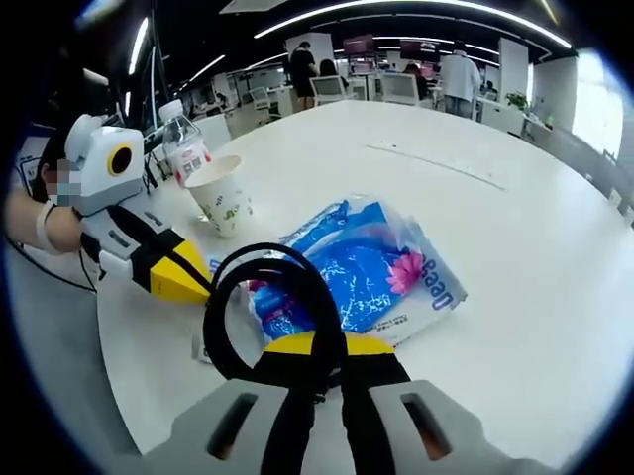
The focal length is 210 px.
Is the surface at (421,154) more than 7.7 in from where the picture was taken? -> yes
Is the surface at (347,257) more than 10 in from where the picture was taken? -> no
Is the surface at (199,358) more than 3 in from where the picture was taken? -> yes
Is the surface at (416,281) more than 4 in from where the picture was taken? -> yes
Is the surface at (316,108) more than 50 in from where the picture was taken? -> no
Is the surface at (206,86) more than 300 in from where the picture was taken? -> no
